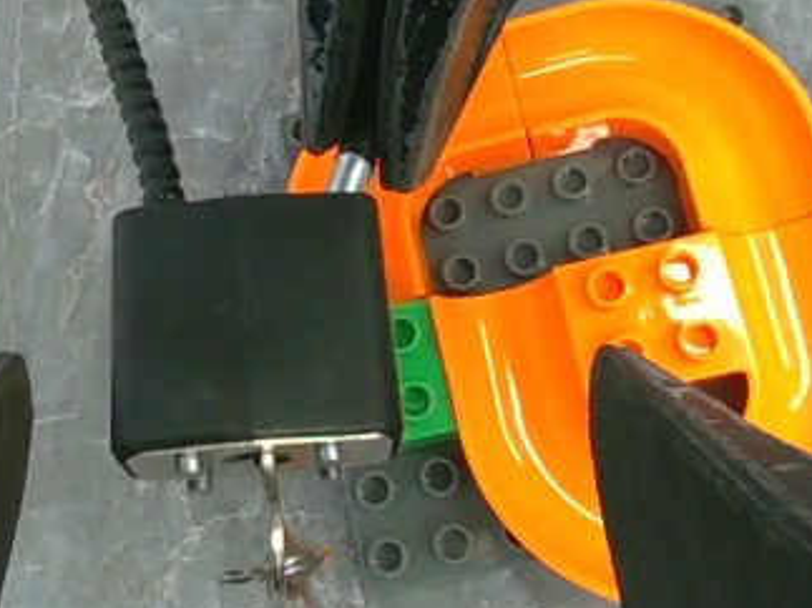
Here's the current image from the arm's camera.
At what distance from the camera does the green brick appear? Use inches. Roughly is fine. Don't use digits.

Ten inches.

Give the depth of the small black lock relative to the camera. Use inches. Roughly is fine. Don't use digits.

Five inches.

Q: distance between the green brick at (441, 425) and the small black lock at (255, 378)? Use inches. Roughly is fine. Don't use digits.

Five inches.

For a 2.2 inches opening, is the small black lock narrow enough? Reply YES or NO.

YES.

